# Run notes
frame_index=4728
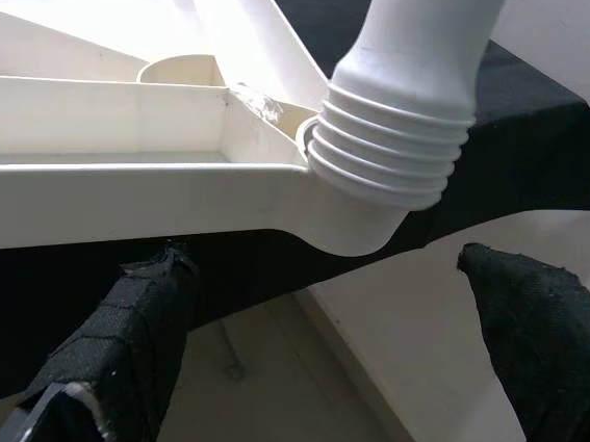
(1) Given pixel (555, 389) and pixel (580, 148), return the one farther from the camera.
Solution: Pixel (580, 148)
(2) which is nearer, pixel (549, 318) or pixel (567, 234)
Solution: Pixel (549, 318)
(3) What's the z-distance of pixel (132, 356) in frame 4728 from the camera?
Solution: 6.8 cm
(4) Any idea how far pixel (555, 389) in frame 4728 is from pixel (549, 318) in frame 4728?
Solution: 1.2 cm
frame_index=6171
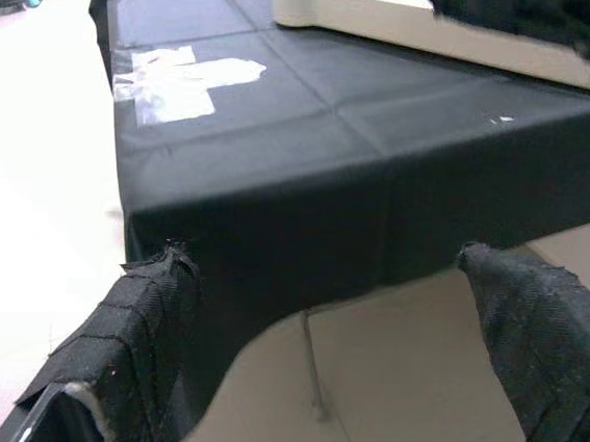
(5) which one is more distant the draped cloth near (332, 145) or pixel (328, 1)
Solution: Pixel (328, 1)
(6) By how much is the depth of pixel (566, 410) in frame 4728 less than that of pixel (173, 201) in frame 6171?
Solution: 15.0 cm
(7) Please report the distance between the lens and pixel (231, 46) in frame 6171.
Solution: 38.0 cm
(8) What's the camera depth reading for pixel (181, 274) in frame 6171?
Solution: 9.2 cm
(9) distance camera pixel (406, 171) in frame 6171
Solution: 24.8 cm
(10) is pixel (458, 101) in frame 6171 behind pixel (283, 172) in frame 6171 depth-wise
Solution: Yes
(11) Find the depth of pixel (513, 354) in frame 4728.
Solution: 8.0 cm
